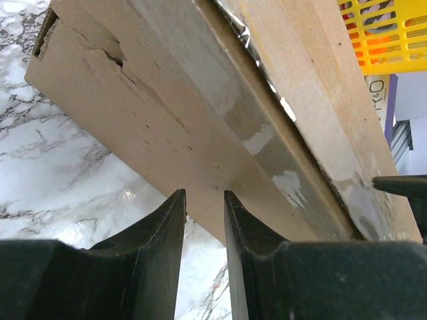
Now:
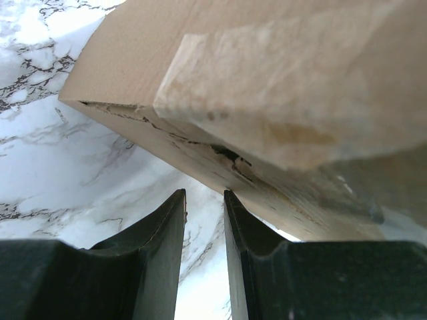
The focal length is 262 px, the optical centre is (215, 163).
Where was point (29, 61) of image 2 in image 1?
[15, 96]
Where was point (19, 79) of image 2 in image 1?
[7, 110]
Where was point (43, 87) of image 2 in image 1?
[26, 114]
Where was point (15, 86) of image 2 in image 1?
[4, 115]
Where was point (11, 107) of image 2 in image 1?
[2, 131]
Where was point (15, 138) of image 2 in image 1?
[4, 154]
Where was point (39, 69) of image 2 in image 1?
[23, 101]
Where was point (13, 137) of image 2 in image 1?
[3, 153]
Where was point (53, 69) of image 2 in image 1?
[33, 100]
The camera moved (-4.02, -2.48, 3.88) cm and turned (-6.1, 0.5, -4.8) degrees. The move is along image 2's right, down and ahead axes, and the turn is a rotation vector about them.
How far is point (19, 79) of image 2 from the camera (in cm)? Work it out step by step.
Match in image 1: (7, 110)
Lens distortion: small
Without the rotation = (7, 110) rotated by (6.1, -0.5, 4.8) degrees = (3, 61)
Parallax in y = 61 − 79 = -18 px
Pixels from centre = 61 − 163 = -102 px
Depth = (focal length × move down − pixels from centre × move ahead) ÷ parallax = (262 × (-2.48) − (-102) × 3.88) ÷ (-18) = (-649.76 − (-395.76)) ÷ (-18) = -254 ÷ (-18) = 14.1 cm
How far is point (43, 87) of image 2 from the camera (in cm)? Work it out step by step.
Match in image 1: (26, 114)
Lens distortion: small
Without the rotation = (26, 114) rotated by (6.1, -0.5, 4.8) degrees = (23, 68)
Parallax in x = 23 − 43 = -20 px
Pixels from centre = 23 − 215 = -192 px
Depth = (focal length × move right − pixels from centre × move ahead) ÷ parallax = (262 × (-4.02) − (-192) × 3.88) ÷ (-20) = (-1053.24 − (-744.96)) ÷ (-20) = -308.28 ÷ (-20) = 15.4 cm
